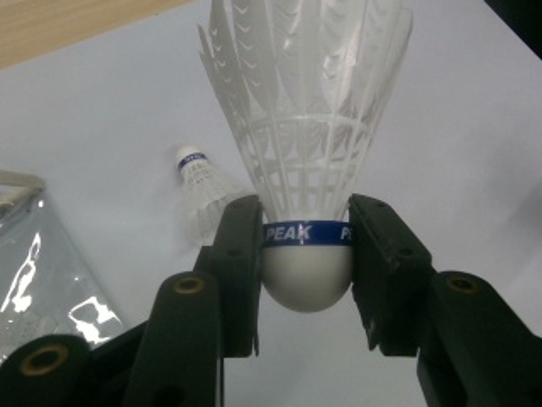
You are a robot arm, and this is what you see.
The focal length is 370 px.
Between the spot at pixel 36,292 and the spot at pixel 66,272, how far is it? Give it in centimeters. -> 2.3 cm.
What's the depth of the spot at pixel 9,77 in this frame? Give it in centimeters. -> 30.5 cm.
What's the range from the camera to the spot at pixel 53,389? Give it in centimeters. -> 5.0 cm.
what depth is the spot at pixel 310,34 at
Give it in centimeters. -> 6.8 cm.
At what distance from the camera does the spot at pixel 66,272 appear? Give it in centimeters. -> 26.7 cm.
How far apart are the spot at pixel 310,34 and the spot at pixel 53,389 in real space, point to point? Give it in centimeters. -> 7.1 cm.
